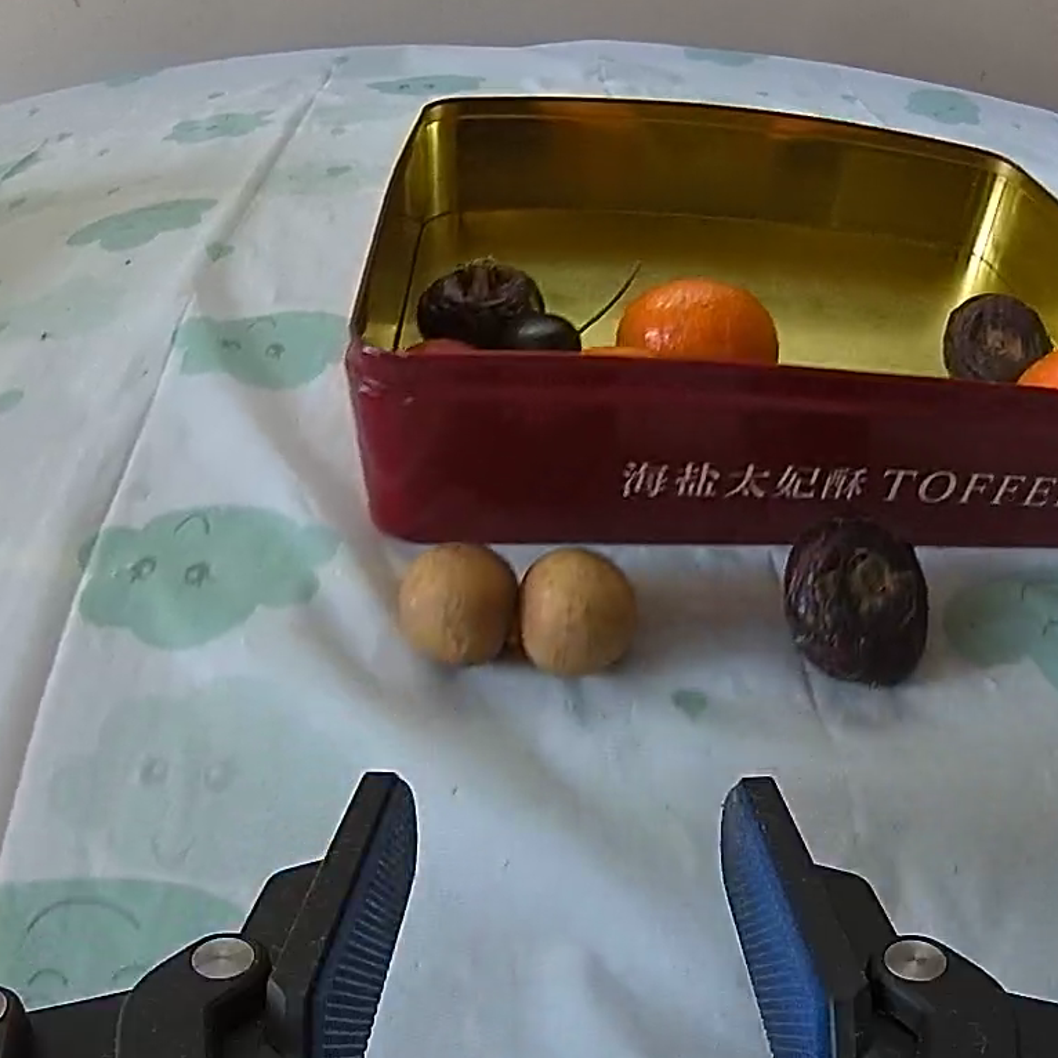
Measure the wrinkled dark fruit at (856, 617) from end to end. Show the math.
Physical span: about 3.4 cm
Opposite edges: (856, 520), (856, 681)
Apparent span = 681 - 520 = 161 px
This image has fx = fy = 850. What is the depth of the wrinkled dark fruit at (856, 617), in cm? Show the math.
Depth = focal length * physical span / apparent span = 850 * 3.4 / 161 = 18.0 cm
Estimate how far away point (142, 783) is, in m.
0.151
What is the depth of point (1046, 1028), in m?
0.067
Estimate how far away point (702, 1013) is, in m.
0.129
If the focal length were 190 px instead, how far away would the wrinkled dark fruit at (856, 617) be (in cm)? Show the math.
Depth = focal length * physical span / apparent span = 190 * 3.4 / 161 = 4.0 cm
